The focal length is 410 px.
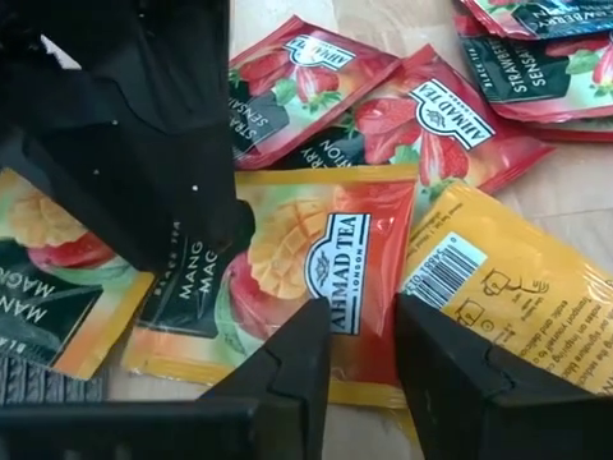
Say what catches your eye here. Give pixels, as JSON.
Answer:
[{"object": "orange mango tea sachet", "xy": [291, 275]}, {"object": "white logo", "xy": [354, 288]}]

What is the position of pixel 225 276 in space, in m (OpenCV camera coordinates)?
(-0.025, 0.014, 0.129)

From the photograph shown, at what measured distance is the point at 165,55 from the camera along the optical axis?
0.117 metres

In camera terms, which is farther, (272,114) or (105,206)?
(272,114)

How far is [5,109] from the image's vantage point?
0.114 m

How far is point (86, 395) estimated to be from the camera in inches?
4.68

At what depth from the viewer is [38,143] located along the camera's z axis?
0.114m

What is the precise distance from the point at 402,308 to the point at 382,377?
0.066ft

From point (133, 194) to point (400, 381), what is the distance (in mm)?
87

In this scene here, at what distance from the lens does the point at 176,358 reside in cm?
12.2

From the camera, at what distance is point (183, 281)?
131 mm

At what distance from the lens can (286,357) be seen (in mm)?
70

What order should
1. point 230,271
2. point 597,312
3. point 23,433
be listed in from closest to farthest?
point 23,433 → point 597,312 → point 230,271

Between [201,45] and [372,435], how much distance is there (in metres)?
0.115

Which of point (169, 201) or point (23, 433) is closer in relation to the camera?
point (23, 433)

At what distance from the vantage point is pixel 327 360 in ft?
0.285

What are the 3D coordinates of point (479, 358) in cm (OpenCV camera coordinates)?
(2.9, 2.2, 6.8)
